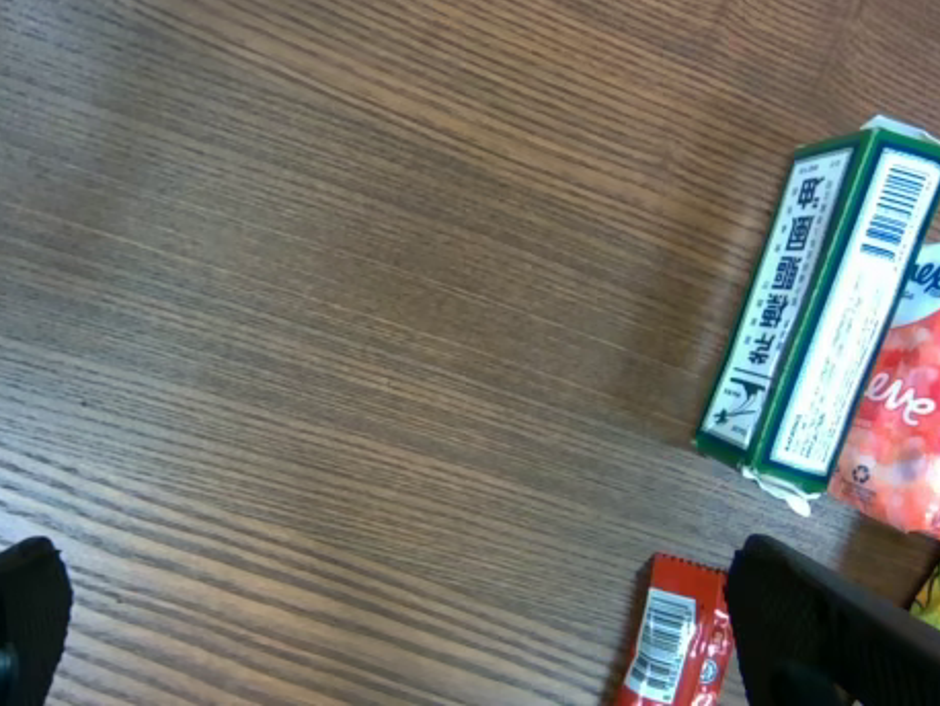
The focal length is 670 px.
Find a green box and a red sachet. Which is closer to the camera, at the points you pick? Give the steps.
Green box: at (867, 179), depth ≈ 16.6 cm
Red sachet: at (684, 637), depth ≈ 20.4 cm
Compare the depths: 16.6 < 20.4
Closer: green box
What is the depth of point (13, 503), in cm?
18.8
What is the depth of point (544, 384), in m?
0.199
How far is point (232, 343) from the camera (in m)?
0.189
